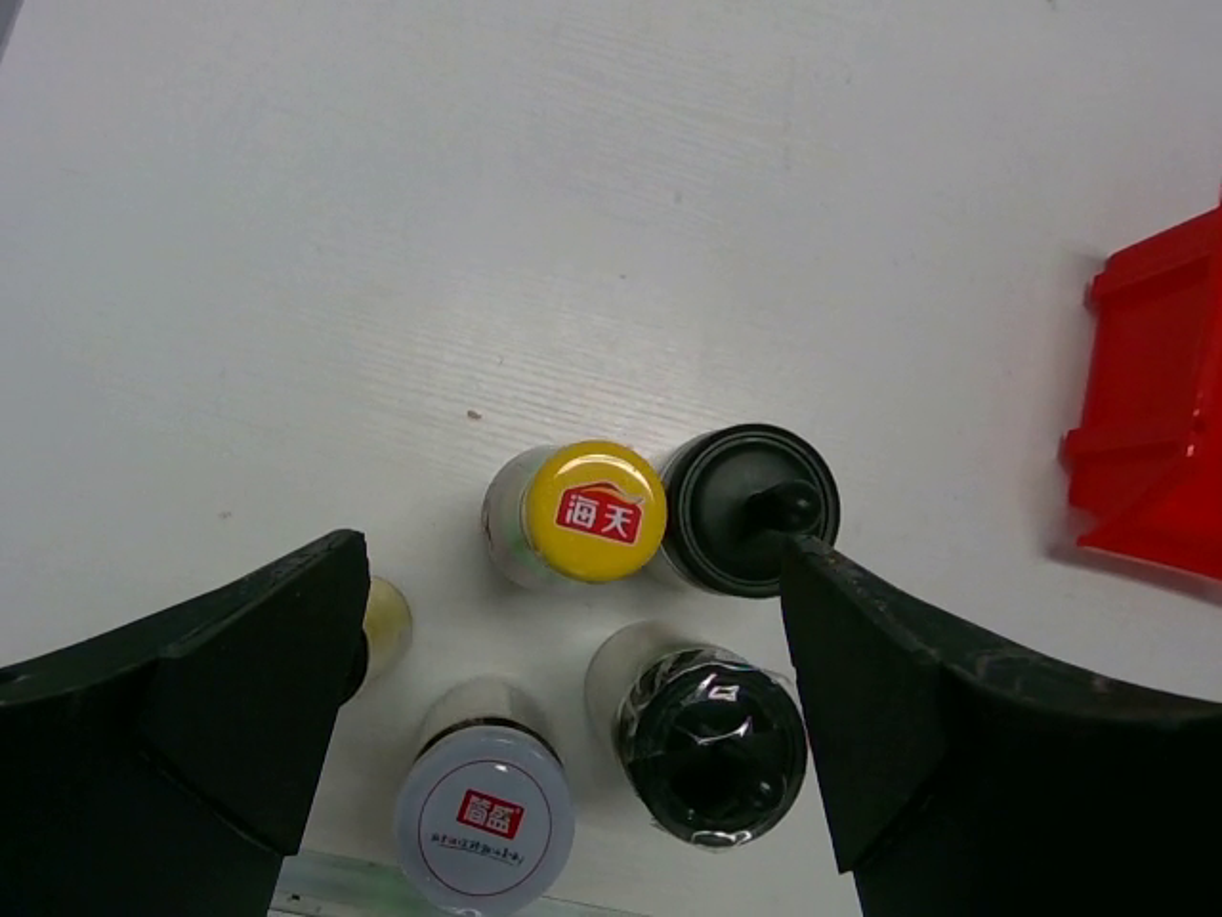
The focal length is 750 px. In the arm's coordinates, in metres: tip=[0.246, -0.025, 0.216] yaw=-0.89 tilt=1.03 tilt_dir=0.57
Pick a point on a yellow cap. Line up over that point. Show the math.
Yellow cap: pixel (596, 497)
Where the gripper would land: (557, 551)
Gap right in the picture ≈ 0.009 m
Gap up in the picture ≈ 0.012 m
Picture right, in the arm's axes = (cos(yaw), sin(yaw)) = (cos(-0.89), sin(-0.89)) = (0.629, -0.777)
Picture up, in the arm's axes = (-sin(yaw), cos(yaw)) = (0.777, 0.629)
Move = gap right × picture right + gap up × picture up = 0.009 × (0.629, -0.777) + 0.012 × (0.777, 0.629) = (0.015, 0.001) m
Goal = tip + move = (0.246, -0.025) + (0.015, 0.001) = (0.261, -0.024) m
Distance to move = √(0.015² + 0.001²) = 0.015 m
Lined up already (within 0.02 m)? 0.015 < 0.02, so yes
